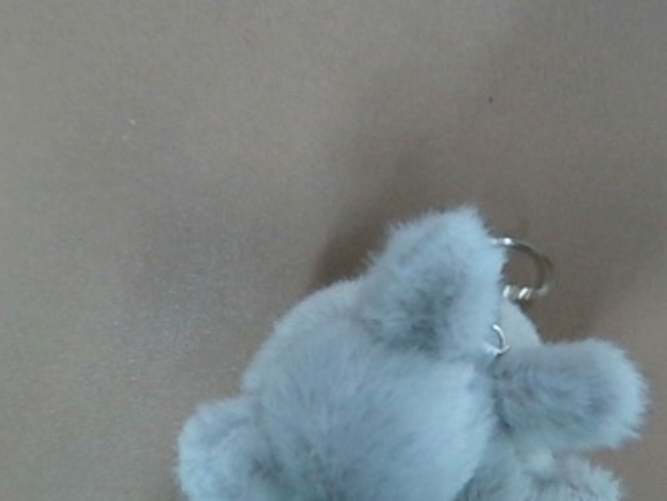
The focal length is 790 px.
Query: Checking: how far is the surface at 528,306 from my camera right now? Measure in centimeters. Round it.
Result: 19 centimeters.
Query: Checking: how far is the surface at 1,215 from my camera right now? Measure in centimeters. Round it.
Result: 21 centimeters.
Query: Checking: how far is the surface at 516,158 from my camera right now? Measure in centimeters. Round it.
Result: 18 centimeters.
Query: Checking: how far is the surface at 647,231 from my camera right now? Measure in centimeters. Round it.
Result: 18 centimeters.
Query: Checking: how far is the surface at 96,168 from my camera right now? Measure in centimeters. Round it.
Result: 20 centimeters.
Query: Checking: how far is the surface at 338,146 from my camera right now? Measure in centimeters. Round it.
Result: 19 centimeters.
